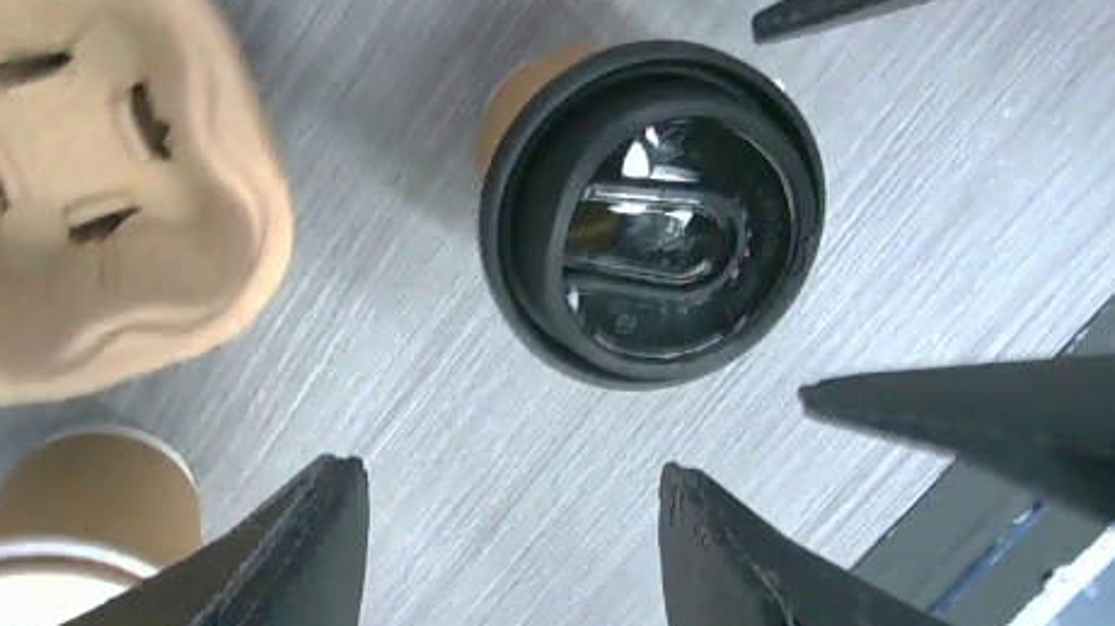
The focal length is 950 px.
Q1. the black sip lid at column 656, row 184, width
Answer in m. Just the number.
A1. 0.084

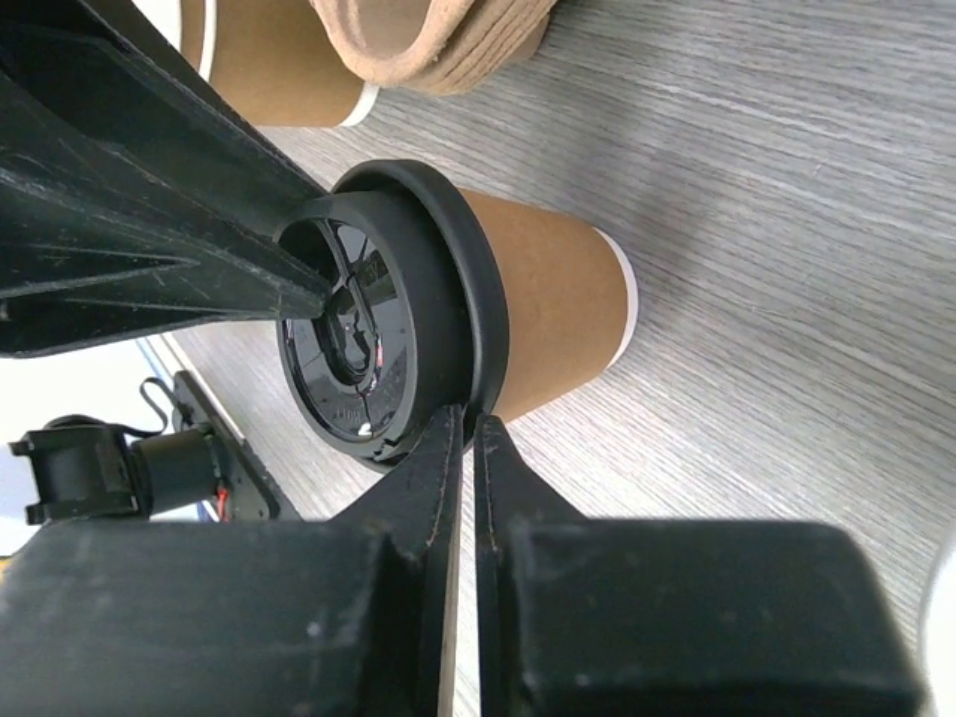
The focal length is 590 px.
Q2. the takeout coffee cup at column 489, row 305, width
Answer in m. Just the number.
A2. 0.075

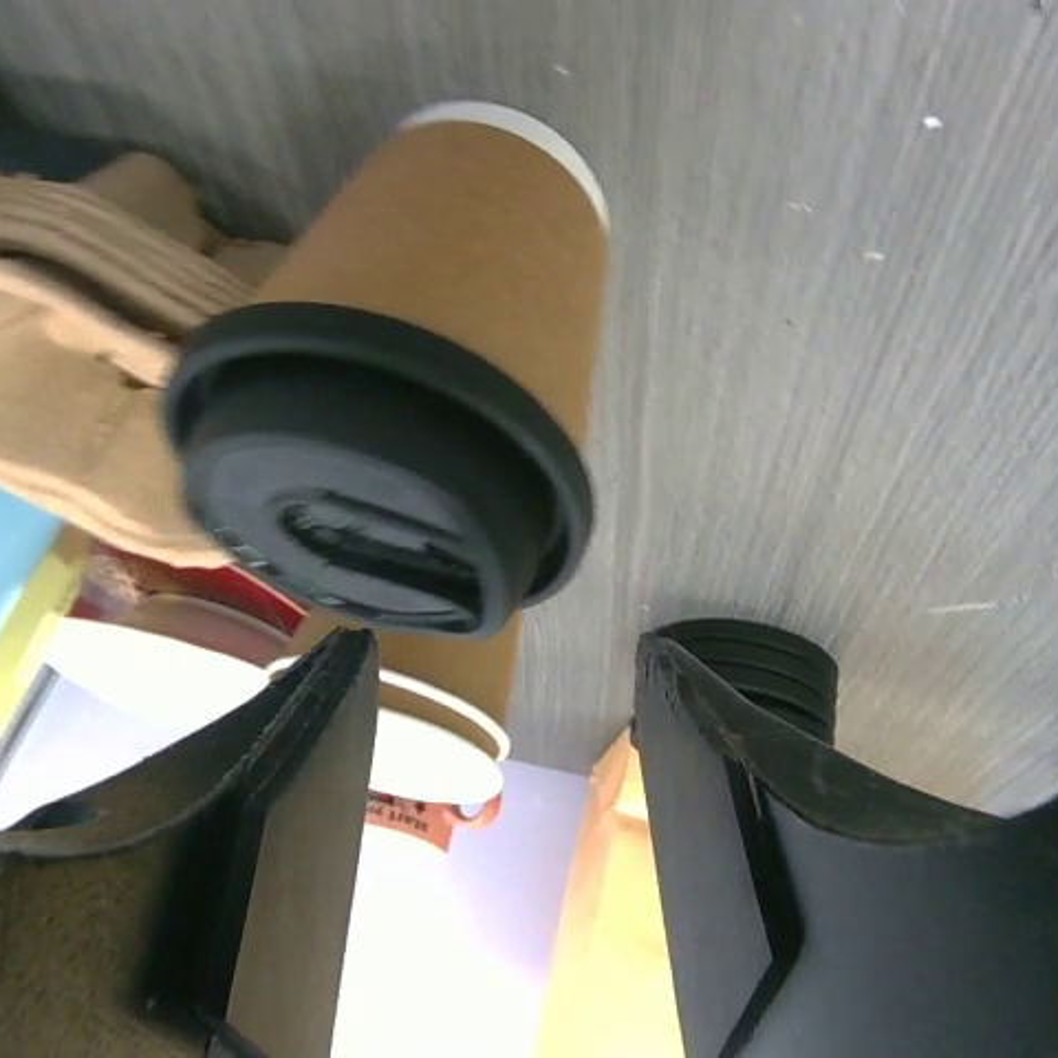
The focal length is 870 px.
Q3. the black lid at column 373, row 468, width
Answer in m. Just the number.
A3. 0.083

